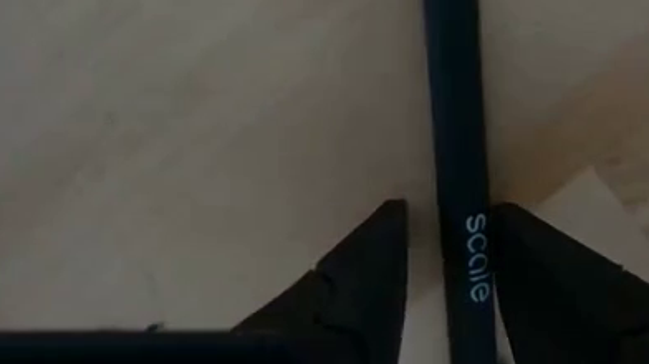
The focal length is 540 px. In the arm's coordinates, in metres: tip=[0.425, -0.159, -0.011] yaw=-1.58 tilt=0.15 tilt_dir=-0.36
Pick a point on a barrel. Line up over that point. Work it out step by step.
Barrel: pixel (472, 267)
Going straight down, the gripper lands at: (455, 230)
Offset right in the picture: about 0.001 m
Offset up in the picture: about -0.001 m
Picture right, in the arm's axes = (cos(yaw), sin(yaw)) = (cos(-1.58), sin(-1.58)) = (-0.009, -1.000)
Picture up, in the arm's axes = (-sin(yaw), cos(yaw)) = (1.000, -0.009)
Move = offset right * picture right + offset up * picture up = 0.001 * (-0.009, -1.000) + (-0.001) * (1.000, -0.009) = (-0.001, -0.001) m
New position = tip + move = (0.425, -0.159) + (-0.001, -0.001) = (0.424, -0.160) m
Distance to move = sqrt((-0.001)^2 + (-0.001)^2) = 0.001 m
Lined up already (within 0.02 m)? 0.001 < 0.02, so yes
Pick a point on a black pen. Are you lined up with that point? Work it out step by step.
Black pen: pixel (451, 118)
Going straight down, the gripper lands at: (455, 230)
Offset right in the picture: about -0.003 m
Offset up in the picture: about 0.026 m
Picture right, in the arm's axes = (cos(yaw), sin(yaw)) = (cos(-1.58), sin(-1.58)) = (-0.009, -1.000)
Picture up, in the arm's axes = (-sin(yaw), cos(yaw)) = (1.000, -0.009)
Move = offset right * picture right + offset up * picture up = -0.003 * (-0.009, -1.000) + 0.026 * (1.000, -0.009) = (0.026, 0.003) m
New position = tip + move = (0.425, -0.159) + (0.026, 0.003) = (0.451, -0.156) m
Distance to move = sqrt(0.026^2 + 0.003^2) = 0.026 m
Lined up (within 0.02 m)? 0.026 >= 0.02, so no
